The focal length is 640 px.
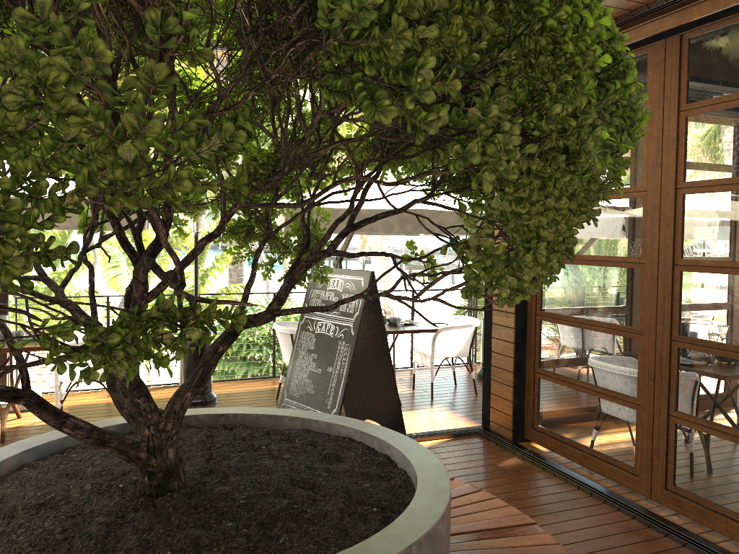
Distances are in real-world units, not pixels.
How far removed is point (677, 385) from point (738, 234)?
37.8 inches

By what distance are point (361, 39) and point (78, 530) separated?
60.4 inches

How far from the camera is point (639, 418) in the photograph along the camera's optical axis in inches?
159

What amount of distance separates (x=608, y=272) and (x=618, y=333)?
0.42 meters

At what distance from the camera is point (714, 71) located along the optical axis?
3548mm

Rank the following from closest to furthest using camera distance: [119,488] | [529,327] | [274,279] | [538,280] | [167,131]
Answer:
[167,131]
[538,280]
[119,488]
[529,327]
[274,279]

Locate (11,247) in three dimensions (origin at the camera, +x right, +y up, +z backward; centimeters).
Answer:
(-45, 2, -81)

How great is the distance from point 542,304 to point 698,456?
5.30ft

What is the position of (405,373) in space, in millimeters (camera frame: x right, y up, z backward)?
(431, -1310, -7722)

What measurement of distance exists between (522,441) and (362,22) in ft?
15.8

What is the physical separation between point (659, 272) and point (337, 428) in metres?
2.34

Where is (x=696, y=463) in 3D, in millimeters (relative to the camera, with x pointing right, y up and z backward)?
(1872, -1137, -3661)

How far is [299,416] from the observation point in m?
2.75

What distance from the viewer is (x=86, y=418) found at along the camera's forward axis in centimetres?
562

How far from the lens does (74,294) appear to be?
10.0m

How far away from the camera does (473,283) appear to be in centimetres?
121

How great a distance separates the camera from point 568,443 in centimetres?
467

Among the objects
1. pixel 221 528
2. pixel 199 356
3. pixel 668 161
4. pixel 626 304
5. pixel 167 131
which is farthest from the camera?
pixel 199 356

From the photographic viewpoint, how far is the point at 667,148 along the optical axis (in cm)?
382

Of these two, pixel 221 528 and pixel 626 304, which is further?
pixel 626 304

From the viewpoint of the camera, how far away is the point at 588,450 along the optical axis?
4.47m

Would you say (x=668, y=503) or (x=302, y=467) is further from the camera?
(x=668, y=503)

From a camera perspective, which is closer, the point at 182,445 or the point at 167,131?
the point at 167,131
